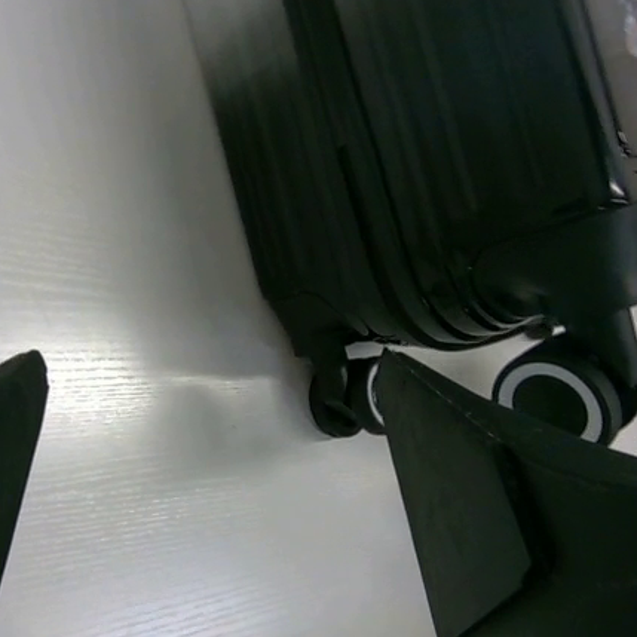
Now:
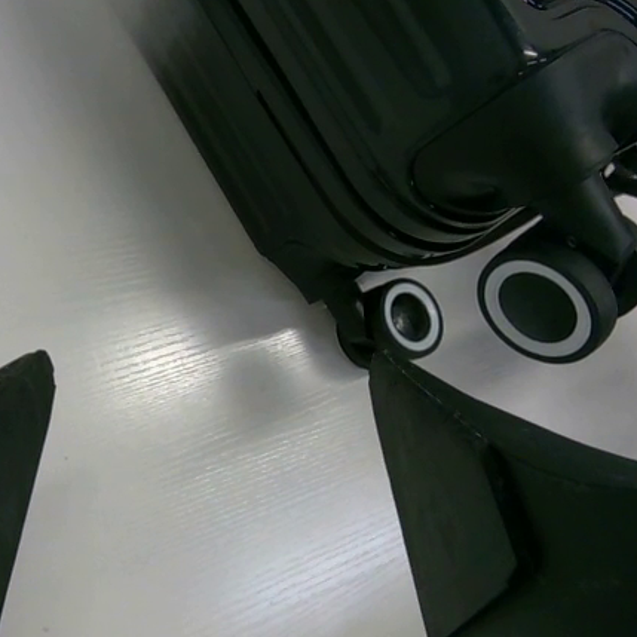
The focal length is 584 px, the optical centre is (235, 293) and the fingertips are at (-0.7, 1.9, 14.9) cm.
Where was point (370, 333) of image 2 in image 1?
[348, 399]
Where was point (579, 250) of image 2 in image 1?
[601, 368]
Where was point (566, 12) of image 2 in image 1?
out of view
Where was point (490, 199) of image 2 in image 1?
[530, 305]
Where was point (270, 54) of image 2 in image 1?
[367, 121]
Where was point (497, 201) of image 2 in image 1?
[531, 308]
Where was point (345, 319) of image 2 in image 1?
[328, 380]
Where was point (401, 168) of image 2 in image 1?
[467, 254]
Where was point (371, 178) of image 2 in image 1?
[432, 255]
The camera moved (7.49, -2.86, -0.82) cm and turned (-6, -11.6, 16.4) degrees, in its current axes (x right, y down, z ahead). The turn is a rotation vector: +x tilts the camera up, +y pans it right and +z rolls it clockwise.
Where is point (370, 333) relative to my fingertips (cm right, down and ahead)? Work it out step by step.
In image 1: (348, 399)
Lens distortion: small
With the camera's turn undone = (348, 399) rotated by (6, 11.6, -16.4) degrees = (493, 287)
Shift in x = 493 − 370 = 123 px
Pixels from centre = 493 − 235 = 258 px
Depth = (focal length × move right − pixels from centre × move ahead) / shift = (584 × 7.49 − 258 × (-0.82)) / 123 = (4374.16 − (-211.56)) / 123 = 4585.72 / 123 = 37.3 cm
Right of the camera = (x − centre x) × depth / focal length = (370 − 235) × 37.3 / 584 = 8.6 cm
Down from the camera = (y − centre y) × depth / focal length = (333 − 293) × 37.3 / 584 = 2.6 cm
Offset = (right, down, depth) − fingertips = (8.6, 2.6, 37.3) − (-0.7, 1.9, 14.9) = (9.3, 0.7, 22.4) cm
Between the fingers? no
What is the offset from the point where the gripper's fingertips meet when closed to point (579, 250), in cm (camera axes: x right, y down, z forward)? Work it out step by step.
In image 1: (601, 368)
Lens distortion: small
With the camera's turn undone = (601, 368) rotated by (6, 11.6, -16.4) degrees = (791, 171)
Shift in x = 791 − 579 = 212 px
Pixels from centre = 791 − 235 = 556 px
Depth = (focal length × move right − pixels from centre × move ahead) / shift = (584 × 7.49 − 556 × (-0.82)) / 212 = (4374.16 − (-455.92)) / 212 = 4830.08 / 212 = 22.8 cm
Right of the camera ≈ 13.6 cm
Down from the camera ≈ -1.7 cm
Offset = (right, down, depth) − fingertips = (13.6, -1.7, 22.8) − (-0.7, 1.9, 14.9) = (14.3, -3.6, 7.9) cm
Between the fingers? no
